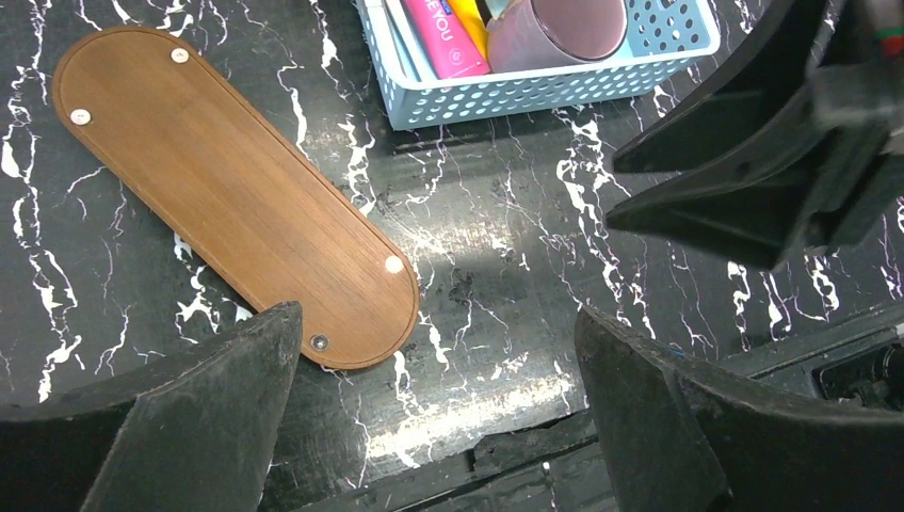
the mauve mug/the light-blue basket closer to camera - the mauve mug
the brown wooden tray range from camera - 32.2 cm
the mauve mug located at <547, 32> to the pink tube located at <456, 59> straight line - 9.4 cm
true length of the brown wooden tray - 30.9 cm
depth at the pink tube - 40.5 cm
